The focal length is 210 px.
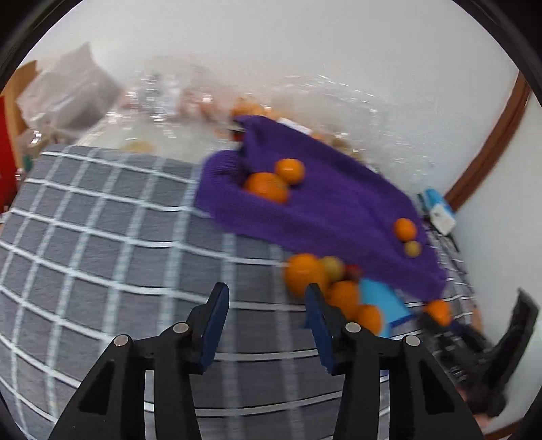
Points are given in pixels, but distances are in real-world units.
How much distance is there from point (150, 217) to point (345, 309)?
176 mm

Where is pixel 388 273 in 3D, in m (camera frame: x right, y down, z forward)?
(0.134, 0.043, 0.203)

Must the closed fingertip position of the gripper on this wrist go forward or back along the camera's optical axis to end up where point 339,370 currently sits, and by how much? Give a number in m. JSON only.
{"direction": "back", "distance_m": 0.069}

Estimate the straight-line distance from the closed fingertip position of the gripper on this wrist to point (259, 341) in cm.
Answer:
4.0

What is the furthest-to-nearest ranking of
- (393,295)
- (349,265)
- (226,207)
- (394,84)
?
(394,84), (393,295), (349,265), (226,207)

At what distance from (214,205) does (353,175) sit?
270 millimetres

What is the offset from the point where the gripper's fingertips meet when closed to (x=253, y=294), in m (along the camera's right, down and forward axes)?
(-0.011, 0.011, 0.022)

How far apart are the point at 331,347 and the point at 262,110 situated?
363mm

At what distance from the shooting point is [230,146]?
26.6 centimetres

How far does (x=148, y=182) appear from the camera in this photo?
17.2cm

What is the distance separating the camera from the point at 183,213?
0.170m

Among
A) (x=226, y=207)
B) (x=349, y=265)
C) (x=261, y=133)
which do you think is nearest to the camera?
(x=226, y=207)

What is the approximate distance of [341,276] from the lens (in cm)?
17.8

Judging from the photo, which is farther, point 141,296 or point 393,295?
point 393,295

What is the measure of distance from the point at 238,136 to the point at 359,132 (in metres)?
0.263

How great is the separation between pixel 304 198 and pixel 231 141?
13.5 cm

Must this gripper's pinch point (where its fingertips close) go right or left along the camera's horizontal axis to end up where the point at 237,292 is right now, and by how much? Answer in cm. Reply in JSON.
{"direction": "left", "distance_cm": 2.2}

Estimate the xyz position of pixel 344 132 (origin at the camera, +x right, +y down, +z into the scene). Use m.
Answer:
(0.159, -0.212, 0.376)

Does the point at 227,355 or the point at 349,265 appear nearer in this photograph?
the point at 227,355

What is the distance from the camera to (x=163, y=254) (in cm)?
14.2

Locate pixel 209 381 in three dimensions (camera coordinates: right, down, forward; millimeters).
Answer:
(-36, 91, 101)

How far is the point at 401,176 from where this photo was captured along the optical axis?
1.376 ft

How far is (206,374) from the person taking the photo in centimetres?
10.4

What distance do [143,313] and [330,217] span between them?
8.48 inches

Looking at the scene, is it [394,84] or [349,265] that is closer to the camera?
[349,265]

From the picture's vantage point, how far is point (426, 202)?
0.482 meters

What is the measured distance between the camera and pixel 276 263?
0.585ft
